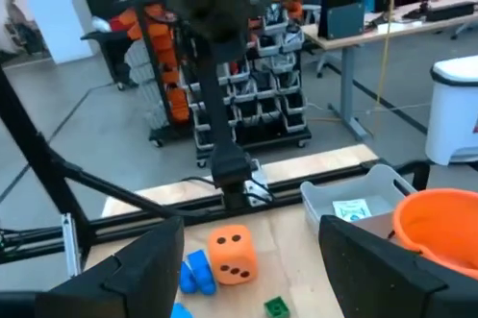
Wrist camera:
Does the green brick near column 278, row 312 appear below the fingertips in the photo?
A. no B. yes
B
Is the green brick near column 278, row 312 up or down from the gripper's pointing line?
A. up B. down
B
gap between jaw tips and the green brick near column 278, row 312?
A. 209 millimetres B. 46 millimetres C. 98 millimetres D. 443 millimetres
D
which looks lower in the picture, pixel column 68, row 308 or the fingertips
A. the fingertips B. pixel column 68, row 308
B
